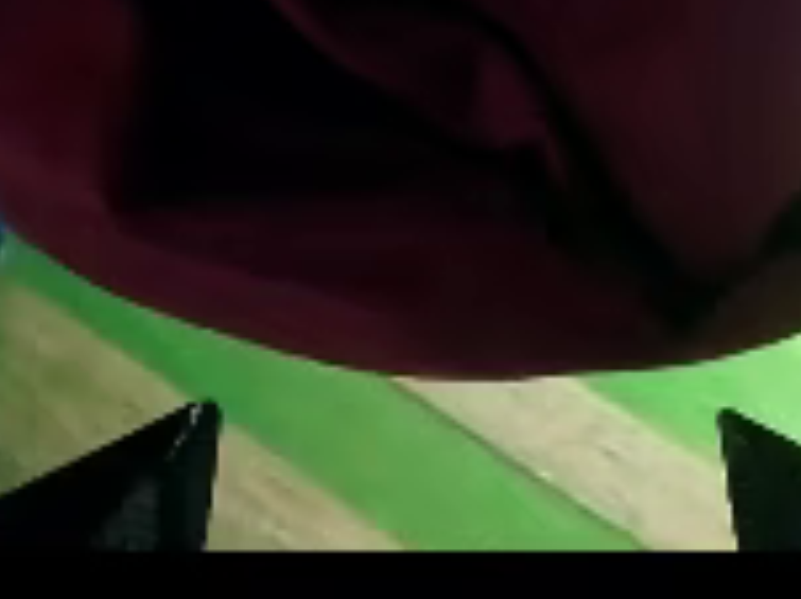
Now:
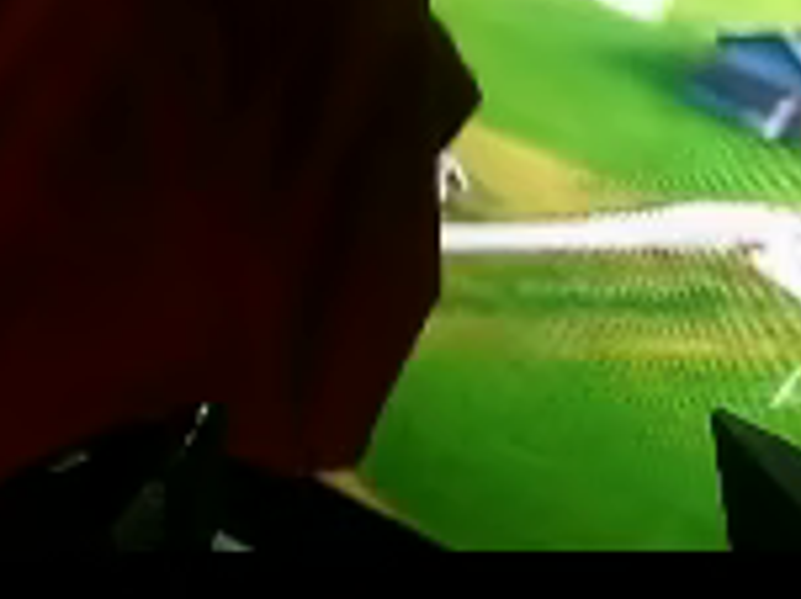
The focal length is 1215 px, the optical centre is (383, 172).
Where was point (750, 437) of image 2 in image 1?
on the gripper
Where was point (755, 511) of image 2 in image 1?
on the gripper
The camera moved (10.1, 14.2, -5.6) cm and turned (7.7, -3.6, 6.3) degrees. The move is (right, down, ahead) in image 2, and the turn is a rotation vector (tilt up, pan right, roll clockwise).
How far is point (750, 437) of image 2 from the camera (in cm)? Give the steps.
Same point in image 1: it moves with the camera, so can't triangulate
Depth ~ 17.6 cm
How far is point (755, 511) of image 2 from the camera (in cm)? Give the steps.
Same point in image 1: it moves with the camera, so can't triangulate
Depth ~ 17.1 cm
